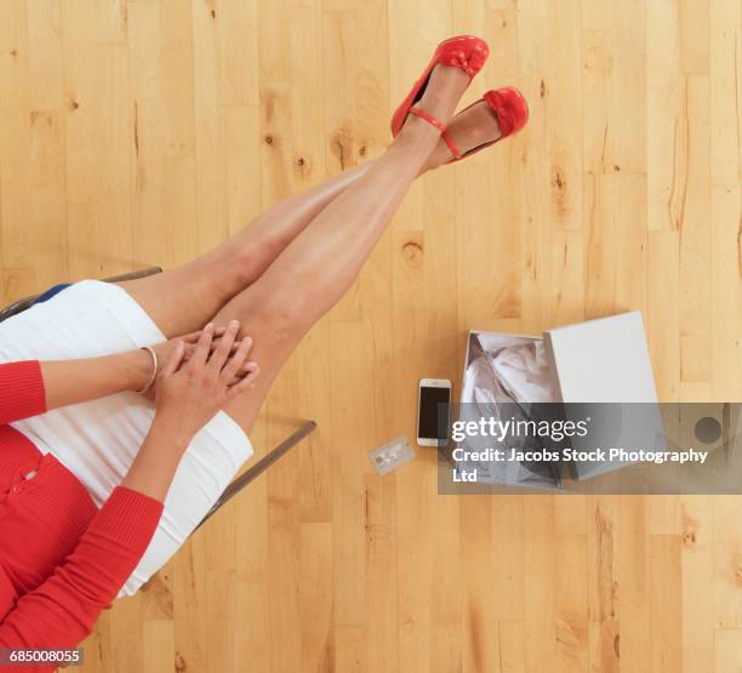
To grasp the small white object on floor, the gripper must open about 0.05 metres.
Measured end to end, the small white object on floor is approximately 0.09 metres.
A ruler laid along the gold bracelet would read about 0.06 metres.
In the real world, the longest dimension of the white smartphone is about 0.13 metres.
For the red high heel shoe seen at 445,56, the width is 0.08 metres.
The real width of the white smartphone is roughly 0.06 metres.
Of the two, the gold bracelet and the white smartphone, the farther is the white smartphone.
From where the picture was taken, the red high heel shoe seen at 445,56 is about 1.91 metres away.
